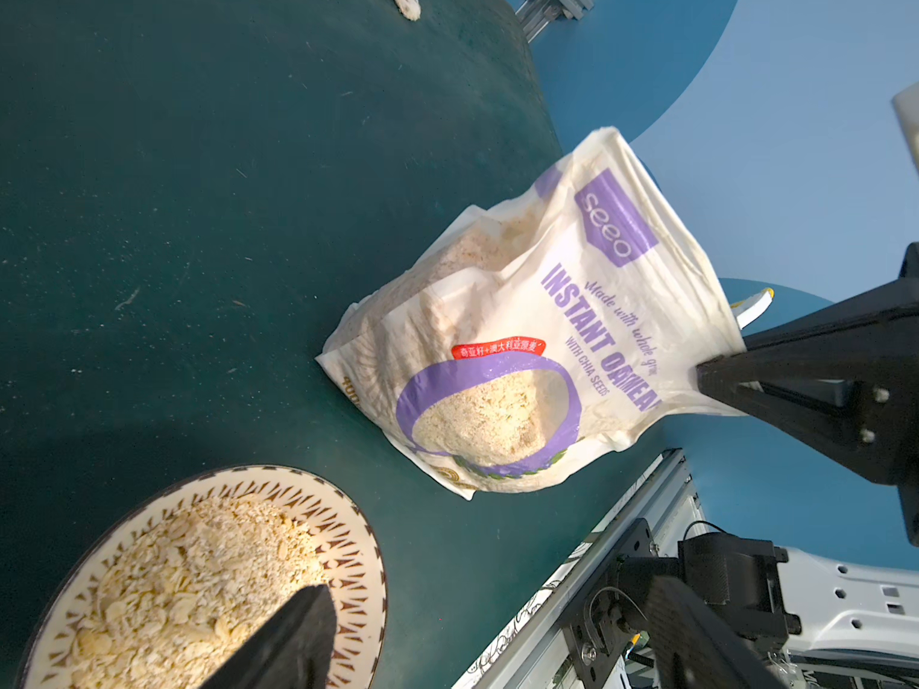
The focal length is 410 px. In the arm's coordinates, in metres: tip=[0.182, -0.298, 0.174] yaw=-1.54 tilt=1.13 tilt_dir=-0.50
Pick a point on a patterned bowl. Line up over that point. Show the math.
Patterned bowl: pixel (313, 501)
Spot straight below the gripper: (284, 570)
Error right in the picture ≈ 0.005 m
Error up in the picture ≈ 0.025 m
Picture right, in the arm's axes = (cos(yaw), sin(yaw)) = (cos(-1.54), sin(-1.54)) = (0.031, -1.000)
Picture up, in the arm's axes = (-sin(yaw), cos(yaw)) = (1.000, 0.031)
Move = error right * picture right + error up * picture up = 0.005 * (0.031, -1.000) + 0.025 * (1.000, 0.031) = (0.025, -0.004) m
Goal = tip + move = (0.182, -0.298) + (0.025, -0.004) = (0.207, -0.302) m
Distance to move = sqrt(0.025^2 + (-0.004)^2) = 0.025 m
Lined up before the move (within 0.02 m)? 0.025 >= 0.02, so no
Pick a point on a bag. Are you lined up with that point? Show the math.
Bag: pixel (518, 355)
Spot straight below the gripper: (284, 570)
Error right in the picture ≈ 0.044 m
Error up in the picture ≈ 0.077 m
Picture right, in the arm's axes = (cos(yaw), sin(yaw)) = (cos(-1.54), sin(-1.54)) = (0.031, -1.000)
Picture up, in the arm's axes = (-sin(yaw), cos(yaw)) = (1.000, 0.031)
Move = error right * picture right + error up * picture up = 0.044 * (0.031, -1.000) + 0.077 * (1.000, 0.031) = (0.078, -0.042) m
Goal = tip + move = (0.182, -0.298) + (0.078, -0.042) = (0.260, -0.340) m
Distance to move = sqrt(0.078^2 + (-0.042)^2) = 0.089 m
Lined up (within 0.02 m)? 0.089 >= 0.02, so no
